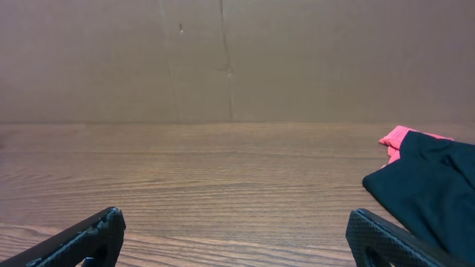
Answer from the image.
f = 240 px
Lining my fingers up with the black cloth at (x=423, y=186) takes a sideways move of 10.7 in right.
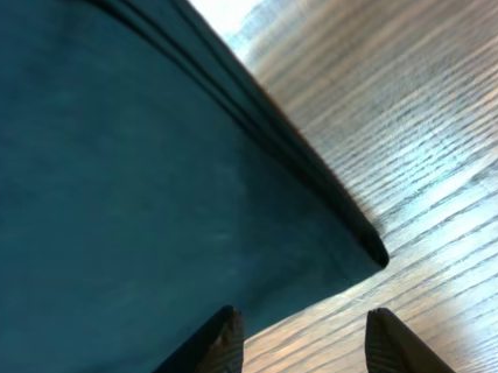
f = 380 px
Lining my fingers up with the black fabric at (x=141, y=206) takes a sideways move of 2.8 in left.
